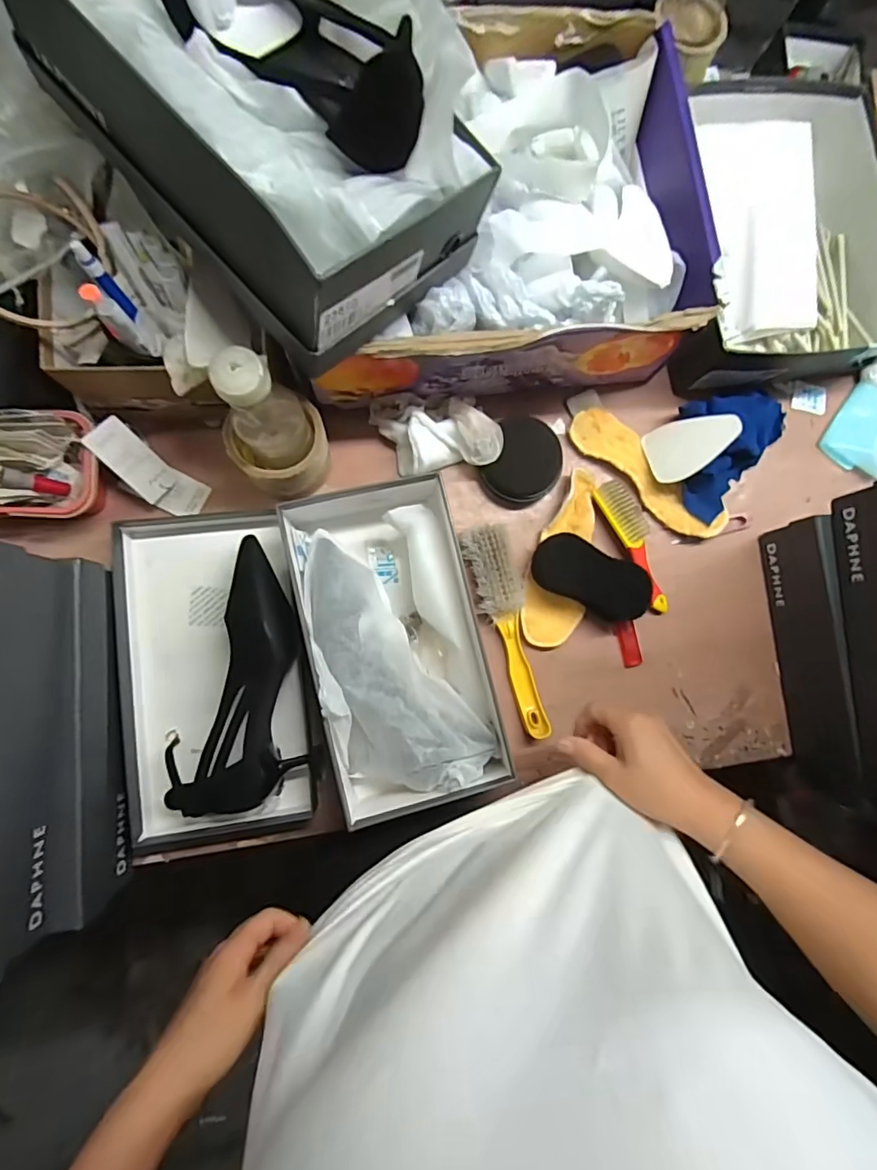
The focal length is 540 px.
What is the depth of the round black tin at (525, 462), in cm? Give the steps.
Edges: (520, 416), (520, 508)
Physical size across the view ~ 10.0 cm
Apparent size = 508 - 416 = 92 px
Depth = focal length * physical size / apparent size = 540 * 10.0 / 92 = 58.7 cm
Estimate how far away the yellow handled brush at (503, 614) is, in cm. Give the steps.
Edges: (480, 525), (540, 741)
Physical size across the view ~ 23.8 cm
Apparent size = sqrt((540 - 480)**2 + (741 - 525)**2) = 224 px
Depth = focal length * physical size / apparent size = 540 * 23.8 / 224 = 57.4 cm
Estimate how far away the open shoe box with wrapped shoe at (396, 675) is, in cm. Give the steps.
Edges: (360, 488), (431, 808)
Physical size across the view ~ 32.1 cm
Apparent size = sqrt((431 - 360)**2 + (808 - 488)**2) = 328 px
Depth = focal length * physical size / apparent size = 540 * 32.1 / 328 = 52.8 cm
